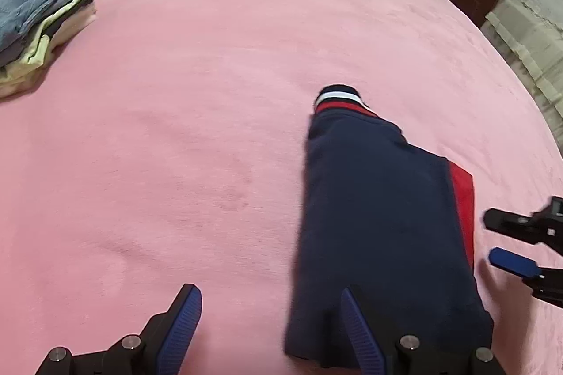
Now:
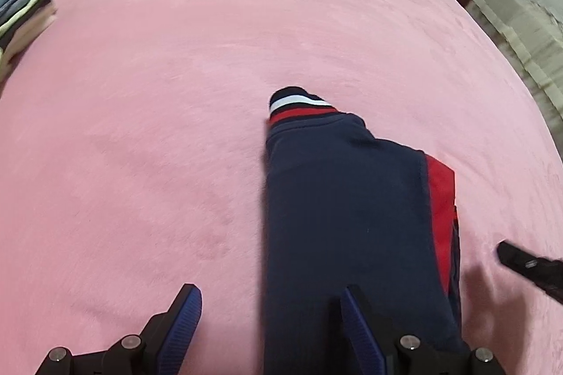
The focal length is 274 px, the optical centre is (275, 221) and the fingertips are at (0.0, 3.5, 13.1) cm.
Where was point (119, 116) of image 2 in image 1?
[159, 98]
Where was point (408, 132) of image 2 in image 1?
[410, 127]
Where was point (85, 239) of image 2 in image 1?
[123, 190]
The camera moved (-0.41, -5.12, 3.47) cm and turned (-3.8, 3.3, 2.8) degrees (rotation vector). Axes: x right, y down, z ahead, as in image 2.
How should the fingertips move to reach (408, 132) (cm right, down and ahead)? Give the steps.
In image 1: (410, 127)
Lens distortion: too large to triangulate
Depth by eye: about 27.8 cm
Right of the camera: about 15.5 cm
Down from the camera: about -10.3 cm
From the fingertips = (right, down, depth) - fingertips = (15.5, -10.3, 27.8) - (0.0, 3.5, 13.1) = (15.5, -13.8, 14.7) cm
Is that point where the fingertips would close? no
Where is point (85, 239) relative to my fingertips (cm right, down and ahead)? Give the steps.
In image 1: (123, 190)
Lens distortion: too large to triangulate
Depth by eye: about 18.1 cm
Right of the camera: about -15.3 cm
Down from the camera: about 1.5 cm
From the fingertips = (right, down, depth) - fingertips = (-15.3, 1.5, 18.1) - (0.0, 3.5, 13.1) = (-15.3, -2.0, 5.0) cm
Is that point where the fingertips would close? no
